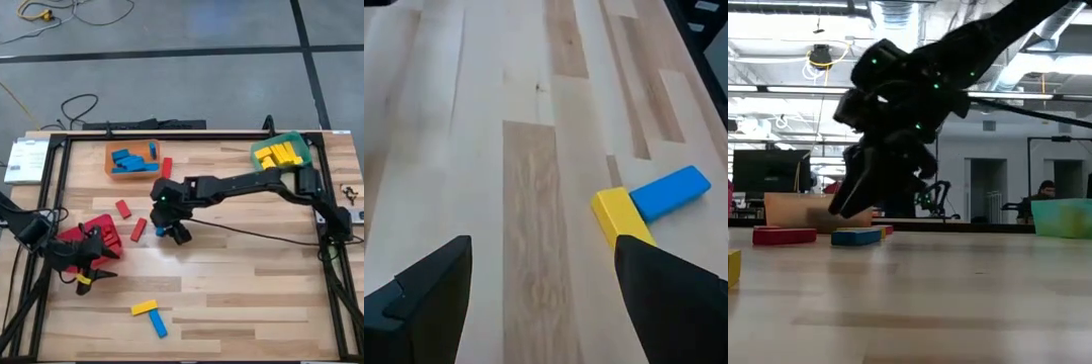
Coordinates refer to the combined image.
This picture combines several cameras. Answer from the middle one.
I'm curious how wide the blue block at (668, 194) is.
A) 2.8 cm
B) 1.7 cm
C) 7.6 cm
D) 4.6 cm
A)
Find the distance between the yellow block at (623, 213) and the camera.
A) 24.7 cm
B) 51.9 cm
A)
